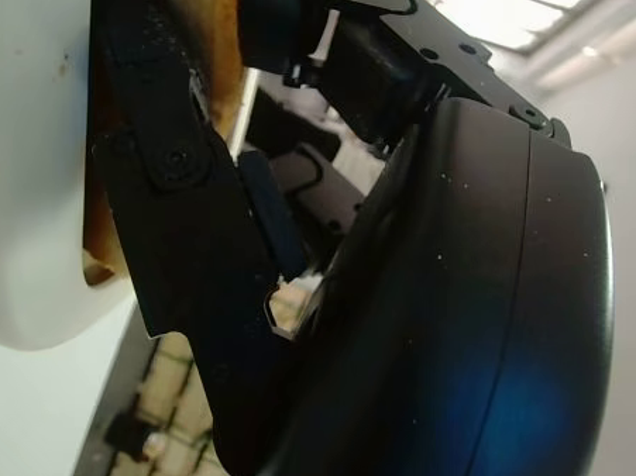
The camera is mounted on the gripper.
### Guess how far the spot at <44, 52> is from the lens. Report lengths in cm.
I'd estimate 6.9 centimeters.

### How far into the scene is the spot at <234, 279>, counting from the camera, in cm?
Close to 7.1 centimeters.

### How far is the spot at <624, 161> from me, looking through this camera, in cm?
271.2 centimeters, roughly.

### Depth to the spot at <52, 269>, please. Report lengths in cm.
The depth is 9.9 centimeters.

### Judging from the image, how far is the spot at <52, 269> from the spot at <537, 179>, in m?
That's roughly 0.104 meters.

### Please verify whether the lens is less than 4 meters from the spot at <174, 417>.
Yep

